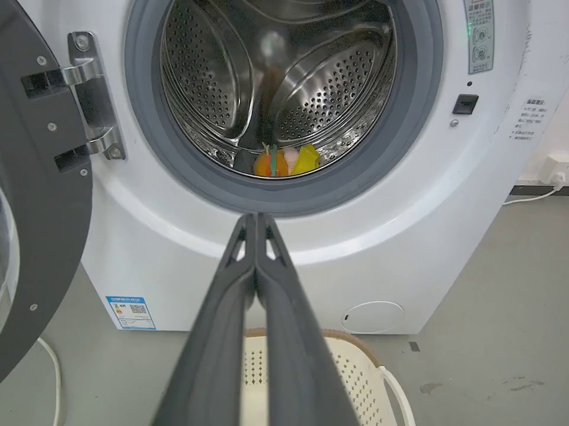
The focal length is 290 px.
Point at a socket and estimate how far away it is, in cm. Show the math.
Position in the image: (562, 163)
Opposite edges: (549, 183), (567, 154)
Apparent size = sqrt((567 - 549)^2 + (183 - 154)^2) = 34 px
Actual size: about 10.9 cm
Distance from the camera = focal length * actual size / apparent size = 290 * 10.9 / 34 = 93.0 cm
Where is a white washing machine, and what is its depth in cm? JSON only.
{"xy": [114, 120], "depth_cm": 33.5}
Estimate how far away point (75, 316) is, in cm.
63.5
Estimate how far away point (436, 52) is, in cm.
28.6
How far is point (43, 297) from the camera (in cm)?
31.2
